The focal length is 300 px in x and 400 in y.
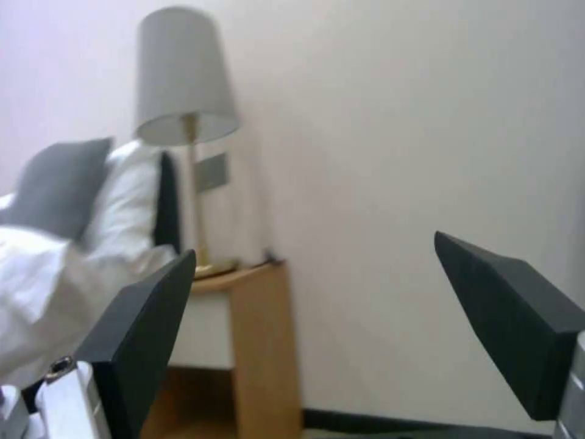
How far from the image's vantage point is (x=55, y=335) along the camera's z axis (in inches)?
28.57

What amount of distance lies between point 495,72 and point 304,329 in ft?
2.575

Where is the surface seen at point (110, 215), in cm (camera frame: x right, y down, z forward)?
(-65.4, -0.2, 107.2)

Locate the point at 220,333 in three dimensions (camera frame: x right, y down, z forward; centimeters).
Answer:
(-18.1, 21.9, 74.9)

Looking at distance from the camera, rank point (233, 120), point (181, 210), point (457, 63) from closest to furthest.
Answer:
point (457, 63) → point (233, 120) → point (181, 210)

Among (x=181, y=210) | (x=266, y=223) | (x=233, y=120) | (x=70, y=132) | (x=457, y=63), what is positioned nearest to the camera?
(x=457, y=63)

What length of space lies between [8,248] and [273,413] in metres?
0.736

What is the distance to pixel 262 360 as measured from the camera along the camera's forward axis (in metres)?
0.843

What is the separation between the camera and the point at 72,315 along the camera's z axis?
0.754 metres

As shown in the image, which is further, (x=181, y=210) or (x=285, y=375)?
(x=181, y=210)

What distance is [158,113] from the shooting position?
810mm

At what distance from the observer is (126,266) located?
1.001 meters

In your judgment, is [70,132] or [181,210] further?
[70,132]

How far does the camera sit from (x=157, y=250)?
3.722ft

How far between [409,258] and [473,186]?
0.221 metres

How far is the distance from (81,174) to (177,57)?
1.682 feet

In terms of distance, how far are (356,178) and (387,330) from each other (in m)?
0.358

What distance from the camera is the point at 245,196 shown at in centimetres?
111.6

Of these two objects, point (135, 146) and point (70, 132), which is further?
point (70, 132)

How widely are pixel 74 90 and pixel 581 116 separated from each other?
1960mm

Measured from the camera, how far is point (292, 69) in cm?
101.9

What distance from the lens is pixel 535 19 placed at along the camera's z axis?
72.6cm

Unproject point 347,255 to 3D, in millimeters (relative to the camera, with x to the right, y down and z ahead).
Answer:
(174, 92, 951)
